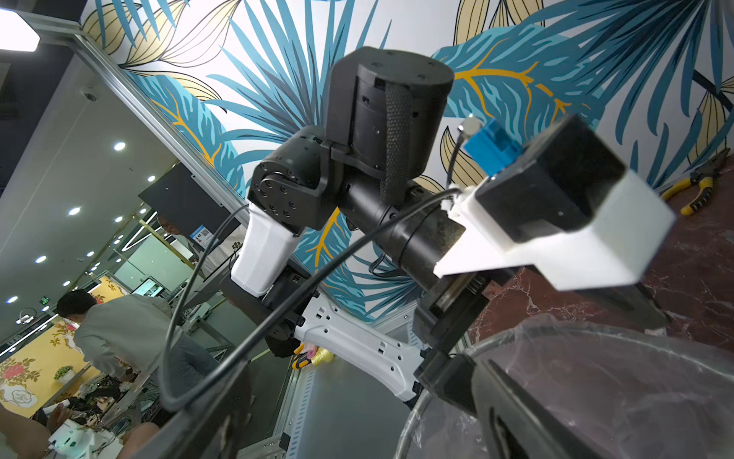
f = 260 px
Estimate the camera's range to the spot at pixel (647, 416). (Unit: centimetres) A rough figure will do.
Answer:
~18 cm
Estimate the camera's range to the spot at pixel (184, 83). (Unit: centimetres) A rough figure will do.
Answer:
~54 cm
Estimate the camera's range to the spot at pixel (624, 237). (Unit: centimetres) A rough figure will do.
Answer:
~7 cm
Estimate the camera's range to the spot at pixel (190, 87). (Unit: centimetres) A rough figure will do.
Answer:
~54 cm
